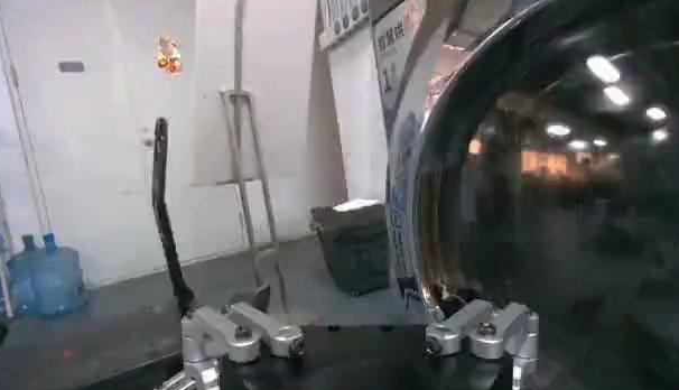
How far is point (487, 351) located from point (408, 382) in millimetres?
33

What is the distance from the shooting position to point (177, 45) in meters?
3.094

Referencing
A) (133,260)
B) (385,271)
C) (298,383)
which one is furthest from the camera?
(133,260)

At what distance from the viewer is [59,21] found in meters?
2.714

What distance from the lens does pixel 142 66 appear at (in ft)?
9.770

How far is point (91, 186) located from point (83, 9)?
132.5 centimetres

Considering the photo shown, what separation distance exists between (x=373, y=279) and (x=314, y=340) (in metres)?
1.959

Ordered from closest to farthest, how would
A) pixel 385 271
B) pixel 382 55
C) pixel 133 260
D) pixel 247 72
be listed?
pixel 382 55 → pixel 247 72 → pixel 385 271 → pixel 133 260

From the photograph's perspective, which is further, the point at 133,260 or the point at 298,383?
the point at 133,260

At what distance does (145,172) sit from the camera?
9.901 ft

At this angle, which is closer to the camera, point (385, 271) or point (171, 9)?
point (385, 271)

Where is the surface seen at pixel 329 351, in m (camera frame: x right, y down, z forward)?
(-0.004, 0.057, 0.134)

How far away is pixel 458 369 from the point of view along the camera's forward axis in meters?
0.120

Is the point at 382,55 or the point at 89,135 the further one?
the point at 89,135

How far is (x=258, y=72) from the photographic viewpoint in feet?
5.071

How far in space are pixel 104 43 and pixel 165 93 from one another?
540mm

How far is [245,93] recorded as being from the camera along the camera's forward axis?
5.017ft

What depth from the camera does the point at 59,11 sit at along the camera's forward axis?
2712 millimetres

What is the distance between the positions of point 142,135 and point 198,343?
3.286m

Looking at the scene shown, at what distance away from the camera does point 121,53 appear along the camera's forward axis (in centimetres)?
290.6

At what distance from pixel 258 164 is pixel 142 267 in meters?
2.023

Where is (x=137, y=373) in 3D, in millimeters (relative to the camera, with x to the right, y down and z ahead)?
(-567, 500, 1014)

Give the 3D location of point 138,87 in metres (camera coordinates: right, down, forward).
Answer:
(-1.616, -0.857, 2.971)
